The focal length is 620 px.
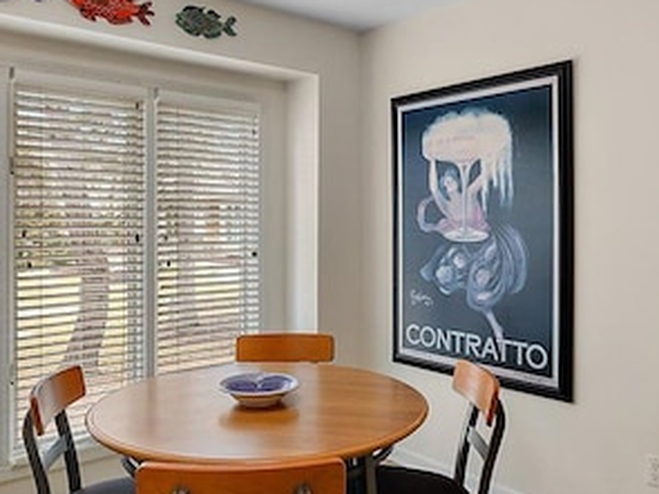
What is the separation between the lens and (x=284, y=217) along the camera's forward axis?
12.7ft

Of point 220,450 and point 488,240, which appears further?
point 488,240

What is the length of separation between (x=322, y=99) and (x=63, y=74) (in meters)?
1.39

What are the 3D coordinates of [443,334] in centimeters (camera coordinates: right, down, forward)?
(61, 46, 334)

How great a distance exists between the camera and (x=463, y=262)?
127 inches

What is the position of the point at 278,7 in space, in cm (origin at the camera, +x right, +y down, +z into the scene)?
(-28, -130, 337)

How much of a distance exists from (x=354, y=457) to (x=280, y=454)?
0.64 ft

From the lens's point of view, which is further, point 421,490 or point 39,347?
point 39,347

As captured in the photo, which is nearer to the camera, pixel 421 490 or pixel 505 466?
pixel 421 490

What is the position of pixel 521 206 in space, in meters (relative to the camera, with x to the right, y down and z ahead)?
(0.92, -0.19, 2.96)

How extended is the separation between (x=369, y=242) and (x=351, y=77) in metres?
1.01

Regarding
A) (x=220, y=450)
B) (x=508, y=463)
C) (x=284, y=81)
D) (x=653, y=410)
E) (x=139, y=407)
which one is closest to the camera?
(x=220, y=450)

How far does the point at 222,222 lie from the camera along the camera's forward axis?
3.61 m

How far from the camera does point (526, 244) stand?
2.95 meters

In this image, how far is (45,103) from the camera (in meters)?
2.94

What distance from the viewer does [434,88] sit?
3.34 metres

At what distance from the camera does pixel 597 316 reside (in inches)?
107

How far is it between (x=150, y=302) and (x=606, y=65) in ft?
8.10

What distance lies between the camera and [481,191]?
3116 mm

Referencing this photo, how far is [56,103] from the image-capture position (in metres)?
2.98

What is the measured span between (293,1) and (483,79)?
42.2 inches

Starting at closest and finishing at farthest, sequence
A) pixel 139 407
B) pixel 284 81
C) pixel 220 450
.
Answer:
pixel 220 450 < pixel 139 407 < pixel 284 81

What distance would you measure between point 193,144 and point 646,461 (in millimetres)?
2670
